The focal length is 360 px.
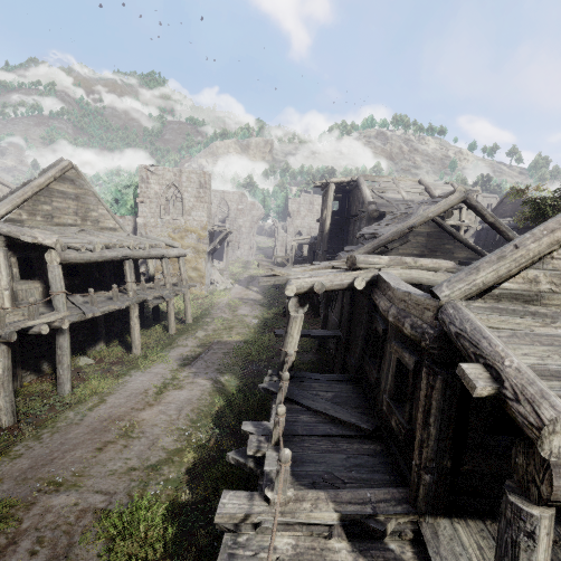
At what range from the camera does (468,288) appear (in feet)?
16.9

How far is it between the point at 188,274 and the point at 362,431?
2871 centimetres

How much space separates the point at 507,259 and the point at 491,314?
2.91ft

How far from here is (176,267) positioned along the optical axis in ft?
110

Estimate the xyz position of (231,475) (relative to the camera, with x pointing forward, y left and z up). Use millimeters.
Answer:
(8428, 1118, -4587)

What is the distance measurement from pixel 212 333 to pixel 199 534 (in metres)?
15.3

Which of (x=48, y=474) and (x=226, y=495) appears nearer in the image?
(x=226, y=495)

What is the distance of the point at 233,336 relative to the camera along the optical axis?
21329 millimetres

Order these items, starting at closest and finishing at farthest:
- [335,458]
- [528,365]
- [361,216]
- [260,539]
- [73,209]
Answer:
[528,365] < [260,539] < [335,458] < [73,209] < [361,216]

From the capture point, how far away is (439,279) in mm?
9514

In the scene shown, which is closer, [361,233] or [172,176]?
[361,233]

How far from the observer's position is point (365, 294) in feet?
33.3

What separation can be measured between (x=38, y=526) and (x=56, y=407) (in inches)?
231

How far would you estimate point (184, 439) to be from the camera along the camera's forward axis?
33.9 feet

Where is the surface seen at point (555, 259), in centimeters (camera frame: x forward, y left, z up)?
(518, -422, 32)

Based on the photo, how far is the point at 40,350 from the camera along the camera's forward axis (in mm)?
15039

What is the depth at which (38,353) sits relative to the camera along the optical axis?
49.0ft

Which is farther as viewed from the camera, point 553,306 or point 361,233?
point 361,233

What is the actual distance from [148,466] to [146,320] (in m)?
17.9

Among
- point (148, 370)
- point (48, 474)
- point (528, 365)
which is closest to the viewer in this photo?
point (528, 365)

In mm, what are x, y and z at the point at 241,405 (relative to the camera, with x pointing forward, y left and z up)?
(11893, 1242, -4131)

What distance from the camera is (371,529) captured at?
4.85 meters

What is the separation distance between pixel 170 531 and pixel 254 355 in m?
11.4
